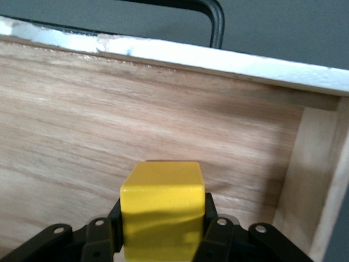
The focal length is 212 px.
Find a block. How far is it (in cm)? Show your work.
Position in the image: (162, 210)
Edge pixels: (121, 211), (204, 211)
Size in pixels = 204 - 121 = 83 px
True size ≈ 5.0 cm
Distance from the camera = focal length · true size / size in pixels = 212 · 5.0 / 83 = 12.8 cm
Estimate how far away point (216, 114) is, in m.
0.164
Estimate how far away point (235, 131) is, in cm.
16.6
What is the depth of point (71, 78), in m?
0.166
